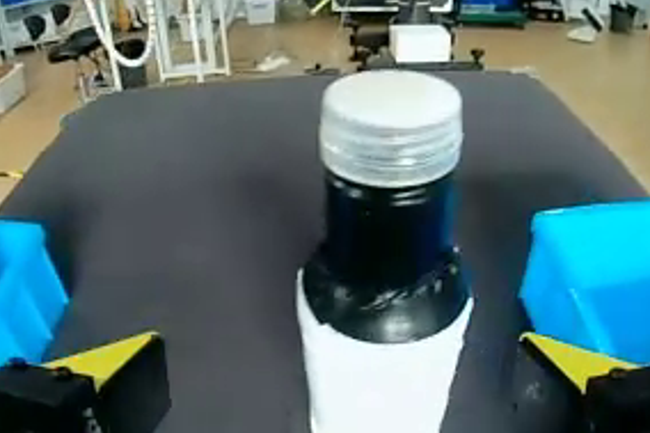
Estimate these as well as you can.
1. Starting a slow downward pan at the top of the picture, which would a viewer see before the other: the cap @ 392,120 or the bottle @ 385,301?
the cap
2. Which is safer from a crop that removes the top part of the photo, the cap @ 392,120 or the bottle @ 385,301?
the bottle
